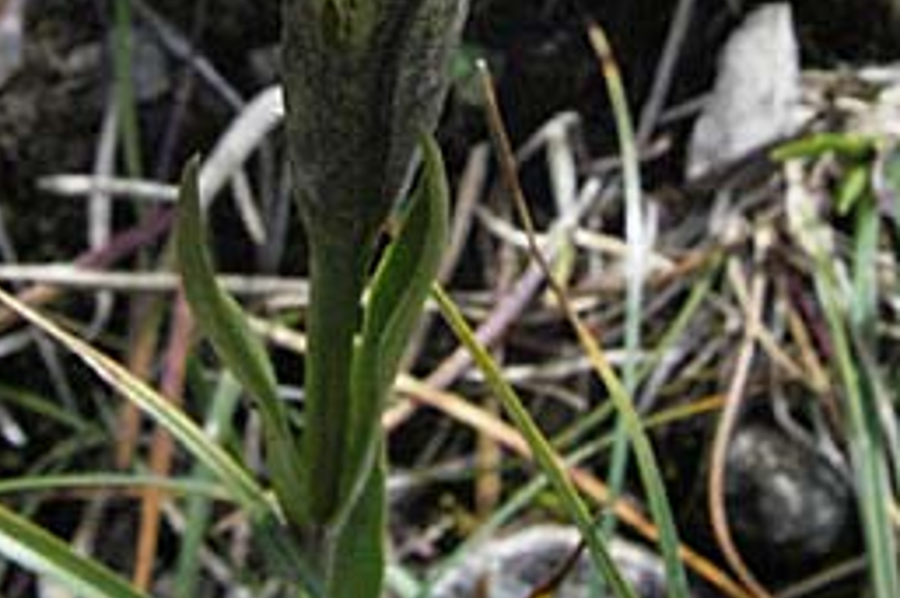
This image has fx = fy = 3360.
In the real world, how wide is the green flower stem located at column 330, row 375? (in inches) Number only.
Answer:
0.1
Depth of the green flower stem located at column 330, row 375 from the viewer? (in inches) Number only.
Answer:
8.0
